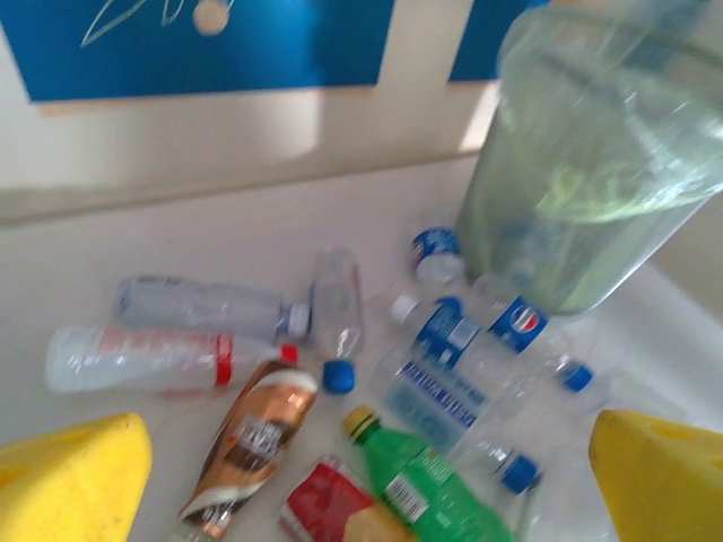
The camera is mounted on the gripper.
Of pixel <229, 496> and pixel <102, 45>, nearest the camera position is pixel <229, 496>.
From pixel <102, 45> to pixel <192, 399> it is 366 mm.
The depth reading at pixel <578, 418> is 463 mm.
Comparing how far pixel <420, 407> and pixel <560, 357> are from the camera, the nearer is pixel <420, 407>.
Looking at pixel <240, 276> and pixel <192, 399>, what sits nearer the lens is pixel <192, 399>.
